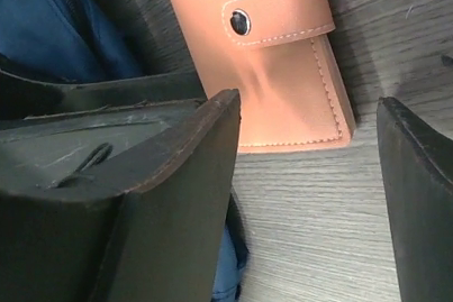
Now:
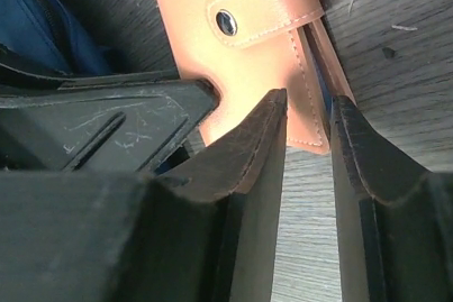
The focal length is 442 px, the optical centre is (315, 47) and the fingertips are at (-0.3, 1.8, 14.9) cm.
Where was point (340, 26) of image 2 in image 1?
[393, 31]
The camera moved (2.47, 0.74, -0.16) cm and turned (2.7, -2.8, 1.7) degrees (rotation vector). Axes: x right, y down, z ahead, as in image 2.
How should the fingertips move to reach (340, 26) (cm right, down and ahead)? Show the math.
Match in image 1: (393, 31)
Lens distortion: small
Corrected for the turn = (393, 31) rotated by (-2.7, 2.8, -1.7) degrees = (415, 49)
Shift in x = 415 - 340 = 75 px
Pixels from centre = 415 - 315 = 100 px
Depth = (focal length * move right - pixels from centre * move ahead) / shift = (442 * 2.47 - 100 * (-0.16)) / 75 = (1091.74 - (-16)) / 75 = 1107.74 / 75 = 14.8 cm
Right of the camera = (x - centre x) * depth / focal length = (340 - 315) * 14.8 / 442 = 0.8 cm
Down from the camera = (y - centre y) * depth / focal length = (26 - 47) * 14.8 / 442 = -0.7 cm
Offset = (right, down, depth) - fingertips = (0.8, -0.7, 14.8) - (-0.3, 1.8, 14.9) = (1.1, -2.5, -0.1) cm
Between the fingers? no
